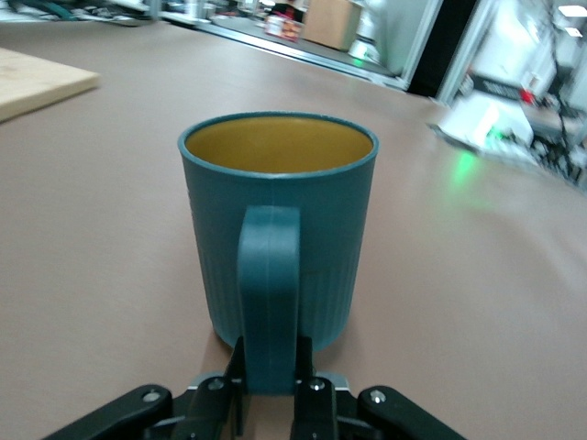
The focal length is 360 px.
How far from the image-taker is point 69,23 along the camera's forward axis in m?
0.84

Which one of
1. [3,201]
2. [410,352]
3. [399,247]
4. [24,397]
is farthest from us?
[399,247]

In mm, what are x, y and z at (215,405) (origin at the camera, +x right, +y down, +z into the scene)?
(-24, 54, 106)

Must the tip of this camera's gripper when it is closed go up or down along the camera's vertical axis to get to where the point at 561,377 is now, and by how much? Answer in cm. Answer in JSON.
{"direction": "down", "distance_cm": 3.7}

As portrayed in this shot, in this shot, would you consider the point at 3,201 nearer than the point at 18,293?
No

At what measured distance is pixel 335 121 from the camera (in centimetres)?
16.2

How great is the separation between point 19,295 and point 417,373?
0.705 feet

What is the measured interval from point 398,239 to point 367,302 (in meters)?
0.11

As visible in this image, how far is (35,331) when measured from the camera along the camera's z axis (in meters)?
0.16

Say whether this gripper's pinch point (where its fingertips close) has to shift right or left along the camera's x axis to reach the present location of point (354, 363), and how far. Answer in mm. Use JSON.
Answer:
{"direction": "right", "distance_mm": 42}

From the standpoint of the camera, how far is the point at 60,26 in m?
0.79

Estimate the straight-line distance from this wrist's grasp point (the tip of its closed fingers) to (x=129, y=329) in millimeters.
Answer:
75

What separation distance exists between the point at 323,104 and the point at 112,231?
0.65 m

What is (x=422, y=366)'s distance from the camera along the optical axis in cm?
20.6

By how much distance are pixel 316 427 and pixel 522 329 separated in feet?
0.78

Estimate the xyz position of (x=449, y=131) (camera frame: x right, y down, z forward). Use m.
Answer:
(0.355, -0.214, 0.818)

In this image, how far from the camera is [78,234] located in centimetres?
22.7

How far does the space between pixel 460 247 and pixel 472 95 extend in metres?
0.56

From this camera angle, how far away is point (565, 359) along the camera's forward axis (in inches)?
9.63

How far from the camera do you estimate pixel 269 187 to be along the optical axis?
106 millimetres

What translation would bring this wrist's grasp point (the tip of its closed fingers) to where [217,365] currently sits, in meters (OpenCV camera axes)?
(-0.028, 0.007, 0.008)

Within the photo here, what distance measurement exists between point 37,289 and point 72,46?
2.179 feet

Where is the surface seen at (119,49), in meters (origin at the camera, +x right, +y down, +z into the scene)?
(-0.368, -0.363, 0.734)

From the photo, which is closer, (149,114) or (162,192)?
(162,192)

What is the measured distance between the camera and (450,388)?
0.20m

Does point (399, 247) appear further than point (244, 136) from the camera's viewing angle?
Yes

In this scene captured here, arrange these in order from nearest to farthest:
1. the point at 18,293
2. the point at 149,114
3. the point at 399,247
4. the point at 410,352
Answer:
the point at 18,293, the point at 410,352, the point at 399,247, the point at 149,114
